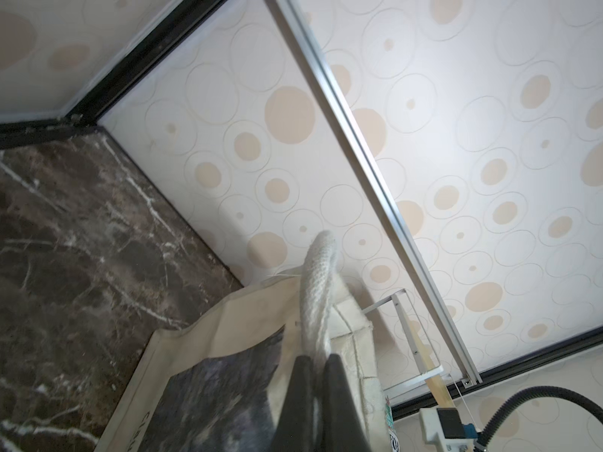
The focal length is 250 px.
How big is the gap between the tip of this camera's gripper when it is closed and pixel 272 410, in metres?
0.132

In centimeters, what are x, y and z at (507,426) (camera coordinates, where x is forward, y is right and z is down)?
(72.4, 62.4, 56.7)

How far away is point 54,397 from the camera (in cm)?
28.1

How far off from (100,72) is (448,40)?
641 mm

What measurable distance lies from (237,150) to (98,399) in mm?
440

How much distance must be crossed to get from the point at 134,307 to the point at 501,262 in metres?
0.840

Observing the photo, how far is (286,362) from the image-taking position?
204mm

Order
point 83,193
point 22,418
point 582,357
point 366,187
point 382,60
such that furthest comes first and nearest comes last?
point 582,357 > point 366,187 > point 382,60 > point 83,193 > point 22,418

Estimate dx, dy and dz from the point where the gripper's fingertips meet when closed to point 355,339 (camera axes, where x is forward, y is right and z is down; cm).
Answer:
(24.6, 7.0, 9.4)

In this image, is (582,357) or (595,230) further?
(582,357)

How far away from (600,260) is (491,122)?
520 millimetres

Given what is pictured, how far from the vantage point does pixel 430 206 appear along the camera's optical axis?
59.8 centimetres

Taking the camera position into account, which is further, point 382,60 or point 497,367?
point 497,367

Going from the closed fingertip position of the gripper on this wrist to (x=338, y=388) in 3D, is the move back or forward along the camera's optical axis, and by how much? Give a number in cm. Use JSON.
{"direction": "back", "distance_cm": 2.0}

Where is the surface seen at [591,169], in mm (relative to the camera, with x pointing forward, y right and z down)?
(541, 668, -122)

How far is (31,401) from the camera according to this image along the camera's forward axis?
0.872 ft

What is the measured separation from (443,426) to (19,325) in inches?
19.22

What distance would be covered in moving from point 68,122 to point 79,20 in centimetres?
23.3

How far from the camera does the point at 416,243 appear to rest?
64.4 cm

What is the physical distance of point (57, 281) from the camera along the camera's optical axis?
1.087 ft

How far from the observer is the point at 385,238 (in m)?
0.645

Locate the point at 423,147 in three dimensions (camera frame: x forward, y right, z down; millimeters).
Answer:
(543, 270, -162)

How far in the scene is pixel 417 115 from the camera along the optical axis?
0.517m

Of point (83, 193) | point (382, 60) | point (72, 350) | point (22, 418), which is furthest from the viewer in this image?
point (382, 60)

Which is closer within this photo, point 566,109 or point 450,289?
point 566,109

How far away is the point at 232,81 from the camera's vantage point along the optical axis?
507 millimetres

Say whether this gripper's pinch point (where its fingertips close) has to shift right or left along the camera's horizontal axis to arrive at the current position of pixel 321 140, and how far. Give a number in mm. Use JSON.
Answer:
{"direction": "right", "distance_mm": 40}
